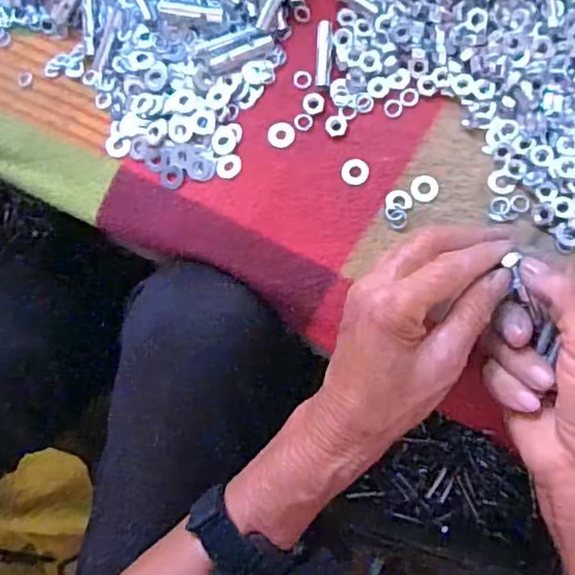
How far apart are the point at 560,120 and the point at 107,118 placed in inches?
11.93

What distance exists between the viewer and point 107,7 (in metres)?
0.454

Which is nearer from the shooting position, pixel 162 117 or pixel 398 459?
pixel 162 117

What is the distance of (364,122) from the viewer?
0.412 meters

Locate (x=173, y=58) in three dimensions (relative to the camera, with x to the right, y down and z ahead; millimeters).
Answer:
(-79, -158, 437)

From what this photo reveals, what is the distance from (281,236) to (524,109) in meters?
0.170

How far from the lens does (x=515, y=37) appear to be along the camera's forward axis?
1.243 feet

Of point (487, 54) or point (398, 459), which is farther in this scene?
point (398, 459)

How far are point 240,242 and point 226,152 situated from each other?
6.3 cm

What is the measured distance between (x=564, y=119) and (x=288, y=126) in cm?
17.3

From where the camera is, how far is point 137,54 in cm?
44.1

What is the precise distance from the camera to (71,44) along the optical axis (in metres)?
0.470

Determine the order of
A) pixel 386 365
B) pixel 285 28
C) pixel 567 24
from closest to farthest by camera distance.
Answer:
pixel 386 365 → pixel 567 24 → pixel 285 28

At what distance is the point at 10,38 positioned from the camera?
486 mm

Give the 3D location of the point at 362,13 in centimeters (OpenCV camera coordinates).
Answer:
(5.0, -18.3, 41.6)

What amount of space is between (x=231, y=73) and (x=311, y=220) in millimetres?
119

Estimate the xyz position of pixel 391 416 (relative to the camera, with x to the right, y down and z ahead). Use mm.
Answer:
(51, 63, 305)

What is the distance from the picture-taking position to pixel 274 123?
420mm

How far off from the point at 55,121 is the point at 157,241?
119 mm

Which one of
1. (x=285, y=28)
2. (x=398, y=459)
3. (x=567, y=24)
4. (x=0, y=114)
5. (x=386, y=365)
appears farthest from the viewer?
(x=398, y=459)

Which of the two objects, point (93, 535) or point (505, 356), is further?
point (93, 535)

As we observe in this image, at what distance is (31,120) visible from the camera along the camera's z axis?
1.530 feet

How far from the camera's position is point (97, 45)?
0.456 metres
